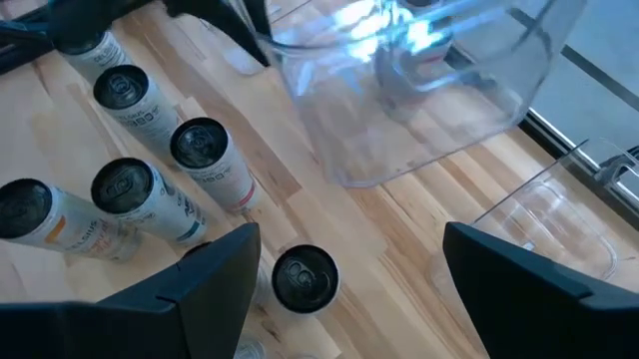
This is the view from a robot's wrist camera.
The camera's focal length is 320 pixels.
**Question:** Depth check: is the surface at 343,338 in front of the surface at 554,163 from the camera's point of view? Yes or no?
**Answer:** Yes

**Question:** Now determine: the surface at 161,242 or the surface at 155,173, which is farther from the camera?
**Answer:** The surface at 161,242

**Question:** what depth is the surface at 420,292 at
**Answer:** Approx. 40.5 centimetres

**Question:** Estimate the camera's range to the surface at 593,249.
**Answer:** Approx. 42.6 centimetres

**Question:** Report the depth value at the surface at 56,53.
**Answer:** Approx. 53.1 centimetres

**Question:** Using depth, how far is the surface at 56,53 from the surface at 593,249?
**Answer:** Approx. 86.5 centimetres

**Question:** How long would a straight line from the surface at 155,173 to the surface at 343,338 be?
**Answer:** Approx. 28.0 centimetres

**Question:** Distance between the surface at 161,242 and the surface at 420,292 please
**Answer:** Approx. 34.1 centimetres

